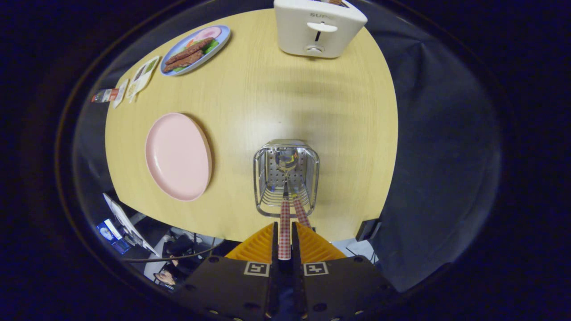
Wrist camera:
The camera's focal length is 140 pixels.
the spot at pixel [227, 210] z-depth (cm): 28.5
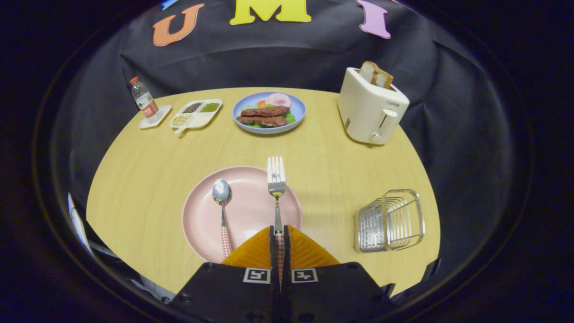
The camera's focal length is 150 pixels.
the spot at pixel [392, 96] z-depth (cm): 24.5
